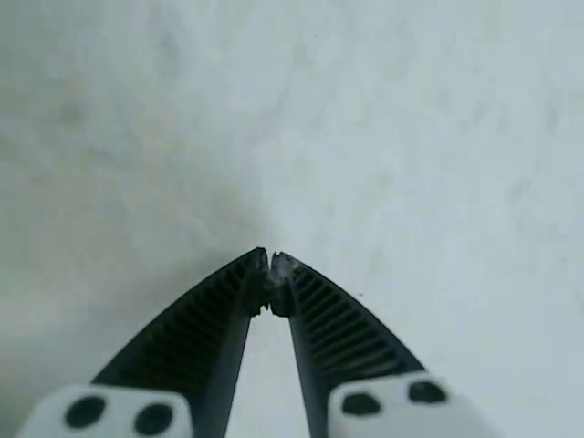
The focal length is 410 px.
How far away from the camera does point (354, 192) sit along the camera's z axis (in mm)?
150

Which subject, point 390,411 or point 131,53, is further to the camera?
point 131,53

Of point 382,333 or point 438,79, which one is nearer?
point 382,333

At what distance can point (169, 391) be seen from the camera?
8.2cm

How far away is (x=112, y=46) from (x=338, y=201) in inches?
3.49

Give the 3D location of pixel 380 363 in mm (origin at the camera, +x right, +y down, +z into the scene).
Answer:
(20, 32, 88)

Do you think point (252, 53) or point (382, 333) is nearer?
point (382, 333)

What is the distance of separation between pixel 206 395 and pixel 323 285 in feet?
0.144

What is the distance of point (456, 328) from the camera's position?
0.165 m

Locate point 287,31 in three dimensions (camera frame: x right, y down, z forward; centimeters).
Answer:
(0.0, -6.1, 13.8)

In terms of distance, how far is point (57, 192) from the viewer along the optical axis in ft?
0.424

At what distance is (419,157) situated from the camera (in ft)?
0.503

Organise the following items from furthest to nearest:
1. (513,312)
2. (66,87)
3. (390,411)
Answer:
(513,312) → (66,87) → (390,411)

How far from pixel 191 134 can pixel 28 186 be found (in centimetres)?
5.2

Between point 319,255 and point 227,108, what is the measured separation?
0.198 feet

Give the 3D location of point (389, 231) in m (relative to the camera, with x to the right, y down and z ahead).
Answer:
(0.038, 0.007, 0.154)

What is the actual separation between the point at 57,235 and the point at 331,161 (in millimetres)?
93

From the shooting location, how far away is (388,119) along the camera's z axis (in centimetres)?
14.9

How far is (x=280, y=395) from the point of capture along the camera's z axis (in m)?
0.152

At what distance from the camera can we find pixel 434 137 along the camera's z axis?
0.154 meters

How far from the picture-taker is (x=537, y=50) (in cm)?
15.9

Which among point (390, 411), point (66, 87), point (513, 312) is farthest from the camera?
point (513, 312)

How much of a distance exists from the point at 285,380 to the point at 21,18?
14.5cm
